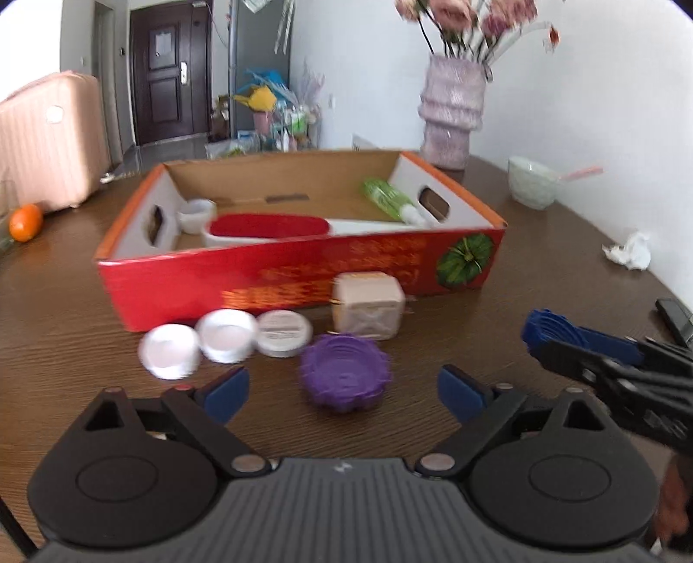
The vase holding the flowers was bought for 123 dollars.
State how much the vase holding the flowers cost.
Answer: The vase holding the flowers cost 123 dollars.
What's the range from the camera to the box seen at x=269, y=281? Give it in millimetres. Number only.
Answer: 227
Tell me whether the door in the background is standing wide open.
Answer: No, the door in the background is closed.
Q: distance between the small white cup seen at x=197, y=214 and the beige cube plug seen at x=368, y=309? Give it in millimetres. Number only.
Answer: 229
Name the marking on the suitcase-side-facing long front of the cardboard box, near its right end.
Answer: A picture of a dark green, striped round fruit
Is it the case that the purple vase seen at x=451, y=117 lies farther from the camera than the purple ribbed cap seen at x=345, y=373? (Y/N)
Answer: Y.
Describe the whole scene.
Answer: A red cardboard box with a few items inside sits on a dark wooden table, with several small round objects and a small pale block in front of it. Behind it are a vase of flowers, a bowl, a pink suitcase and a dark door. Black gripper parts fill the bottom of the view, and another black gripper reaches in from the right.
